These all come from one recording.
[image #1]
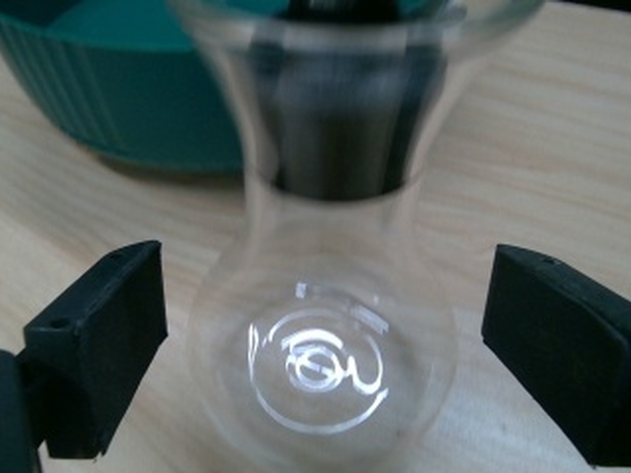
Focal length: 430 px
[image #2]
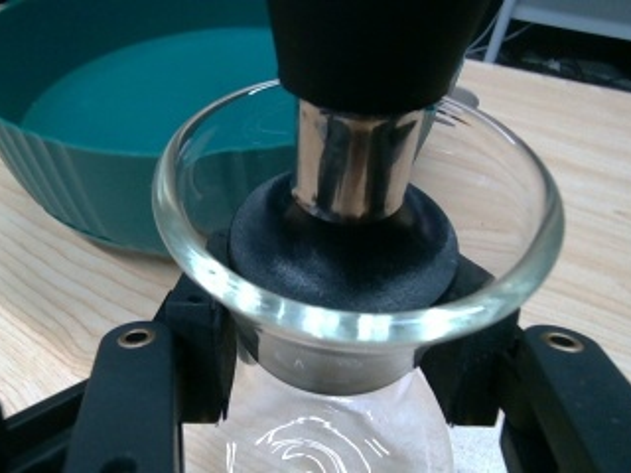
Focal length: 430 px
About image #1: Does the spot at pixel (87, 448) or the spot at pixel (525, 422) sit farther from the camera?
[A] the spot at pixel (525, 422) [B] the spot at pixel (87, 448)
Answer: [A]
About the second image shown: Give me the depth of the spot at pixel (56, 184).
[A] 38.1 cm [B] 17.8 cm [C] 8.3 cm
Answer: [B]
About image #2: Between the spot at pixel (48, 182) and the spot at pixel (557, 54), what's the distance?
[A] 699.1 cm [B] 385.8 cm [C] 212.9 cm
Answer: [C]
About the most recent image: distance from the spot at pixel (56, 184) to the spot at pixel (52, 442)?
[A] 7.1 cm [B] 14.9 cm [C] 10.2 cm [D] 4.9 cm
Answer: [B]
